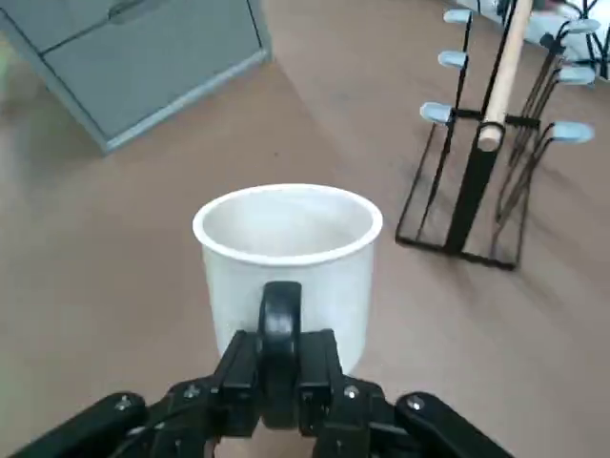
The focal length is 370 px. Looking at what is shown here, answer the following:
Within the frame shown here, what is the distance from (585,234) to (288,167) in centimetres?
36.4

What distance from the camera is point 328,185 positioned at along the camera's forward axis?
0.492 metres

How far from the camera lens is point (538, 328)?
35.2 centimetres

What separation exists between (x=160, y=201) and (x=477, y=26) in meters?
0.601

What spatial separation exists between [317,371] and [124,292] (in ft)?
1.353

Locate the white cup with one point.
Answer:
(286, 262)

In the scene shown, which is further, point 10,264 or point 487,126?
point 10,264

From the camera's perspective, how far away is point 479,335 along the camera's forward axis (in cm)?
35.7

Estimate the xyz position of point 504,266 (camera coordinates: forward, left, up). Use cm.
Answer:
(38.7, -20.8, -3.6)

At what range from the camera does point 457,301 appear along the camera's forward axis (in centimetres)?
38.0

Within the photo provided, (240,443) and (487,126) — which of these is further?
(240,443)

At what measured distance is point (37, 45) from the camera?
466mm

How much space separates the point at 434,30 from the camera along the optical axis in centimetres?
64.5

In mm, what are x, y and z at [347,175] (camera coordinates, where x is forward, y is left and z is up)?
(497, -53, 78)

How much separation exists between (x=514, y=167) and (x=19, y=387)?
63.5cm

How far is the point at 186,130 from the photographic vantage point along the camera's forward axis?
1.991 feet

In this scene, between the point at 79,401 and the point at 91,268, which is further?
the point at 91,268

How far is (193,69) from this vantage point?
2.027 feet
